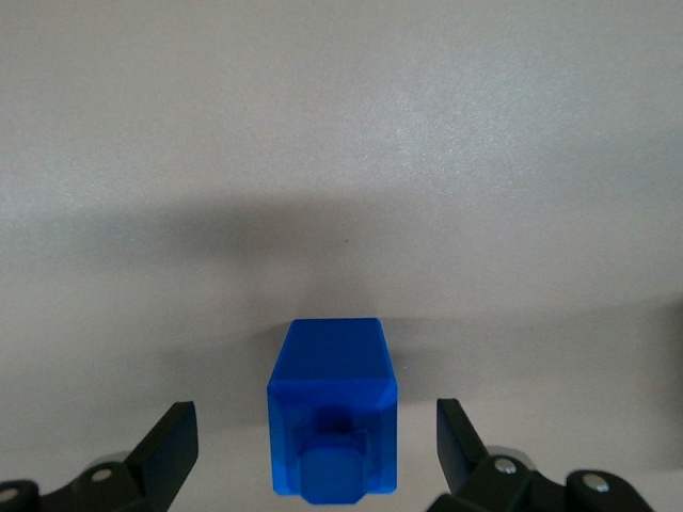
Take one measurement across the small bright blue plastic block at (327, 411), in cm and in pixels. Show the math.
Actual size: about 4.5 cm
Endpoints: (269, 411), (396, 411)
Size in pixels = 396 - 269 = 127 px
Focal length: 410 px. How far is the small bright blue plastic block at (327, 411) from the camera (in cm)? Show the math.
Depth = focal length * actual size / size in pixels = 410 * 4.5 / 127 = 14.5 cm
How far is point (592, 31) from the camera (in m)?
0.187
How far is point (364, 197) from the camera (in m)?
0.200
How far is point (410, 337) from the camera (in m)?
0.213
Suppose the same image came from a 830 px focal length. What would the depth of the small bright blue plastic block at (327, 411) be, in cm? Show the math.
Depth = focal length * actual size / size in pixels = 830 * 4.5 / 127 = 29.4 cm
